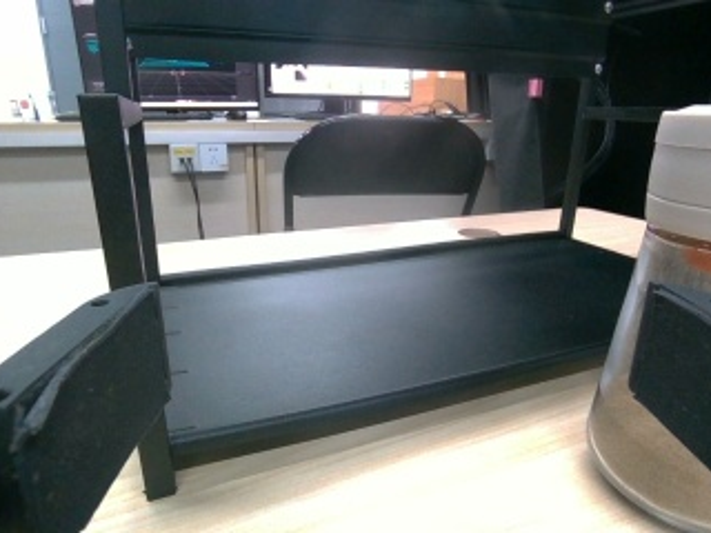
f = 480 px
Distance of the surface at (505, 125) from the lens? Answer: The depth is 1.62 metres.
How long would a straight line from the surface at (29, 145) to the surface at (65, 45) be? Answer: They're about 0.59 metres apart.
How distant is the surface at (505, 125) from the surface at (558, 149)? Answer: I get 0.19 metres.
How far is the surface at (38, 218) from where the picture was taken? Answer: Around 1.36 metres.
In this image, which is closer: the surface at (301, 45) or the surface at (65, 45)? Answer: The closer one is the surface at (301, 45).
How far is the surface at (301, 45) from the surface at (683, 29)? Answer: Straight line: 1.32 metres.
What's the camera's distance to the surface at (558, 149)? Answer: Close to 1.60 metres.
